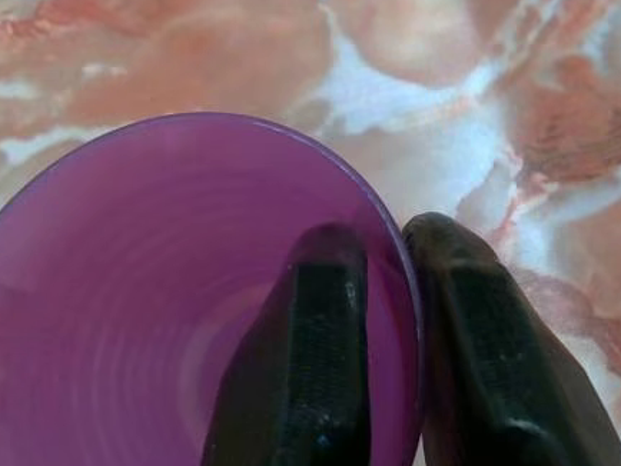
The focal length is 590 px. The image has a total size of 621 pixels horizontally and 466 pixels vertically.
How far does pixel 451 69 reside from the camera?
0.642 feet

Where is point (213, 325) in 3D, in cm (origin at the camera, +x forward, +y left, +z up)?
(14.0, 2.3, -2.2)

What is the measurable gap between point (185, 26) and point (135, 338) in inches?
5.42

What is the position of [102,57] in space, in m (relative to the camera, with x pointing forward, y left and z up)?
(0.225, 0.081, 0.068)

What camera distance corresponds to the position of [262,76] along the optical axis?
0.208 m

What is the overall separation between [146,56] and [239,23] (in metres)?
0.038

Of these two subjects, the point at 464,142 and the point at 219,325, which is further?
the point at 464,142

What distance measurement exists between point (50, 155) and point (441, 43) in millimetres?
145

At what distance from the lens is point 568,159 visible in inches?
6.91

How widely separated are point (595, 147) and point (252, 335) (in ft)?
0.484

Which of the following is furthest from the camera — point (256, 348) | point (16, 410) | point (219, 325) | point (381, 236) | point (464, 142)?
point (464, 142)

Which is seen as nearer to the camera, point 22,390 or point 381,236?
point 381,236

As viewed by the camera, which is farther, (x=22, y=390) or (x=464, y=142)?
(x=464, y=142)

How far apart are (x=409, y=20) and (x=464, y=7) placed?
0.067ft

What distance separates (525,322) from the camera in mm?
68

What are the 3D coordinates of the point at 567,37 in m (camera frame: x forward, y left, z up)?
(0.193, -0.089, 0.068)

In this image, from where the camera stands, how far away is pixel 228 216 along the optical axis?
0.414 ft

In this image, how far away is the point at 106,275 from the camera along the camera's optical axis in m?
0.130

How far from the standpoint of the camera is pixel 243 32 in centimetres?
21.8

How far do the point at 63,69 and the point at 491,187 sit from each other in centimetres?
16.7

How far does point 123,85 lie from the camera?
217mm

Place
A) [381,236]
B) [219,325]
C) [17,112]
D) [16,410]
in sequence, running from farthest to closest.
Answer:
[17,112] > [219,325] > [16,410] > [381,236]

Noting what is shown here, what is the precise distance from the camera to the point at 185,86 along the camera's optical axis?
21.2 cm
